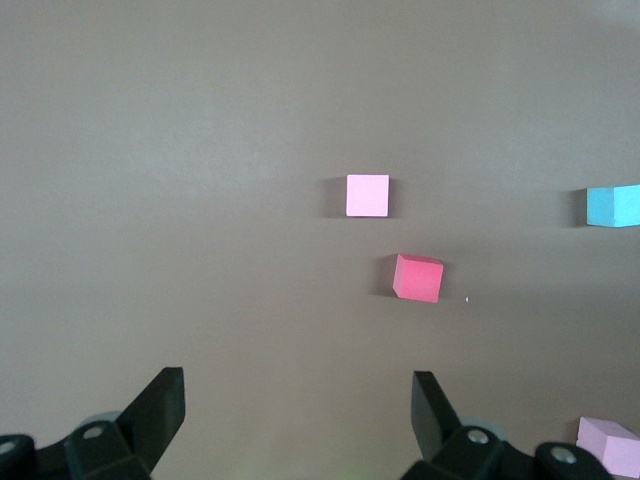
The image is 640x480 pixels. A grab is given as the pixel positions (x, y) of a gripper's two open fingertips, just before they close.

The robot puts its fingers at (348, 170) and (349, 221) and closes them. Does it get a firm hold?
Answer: Yes

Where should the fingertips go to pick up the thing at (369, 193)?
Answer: [[340, 195], [391, 195]]

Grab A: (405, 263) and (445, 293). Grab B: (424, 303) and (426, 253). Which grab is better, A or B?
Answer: B

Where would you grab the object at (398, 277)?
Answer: [[410, 302], [420, 251]]

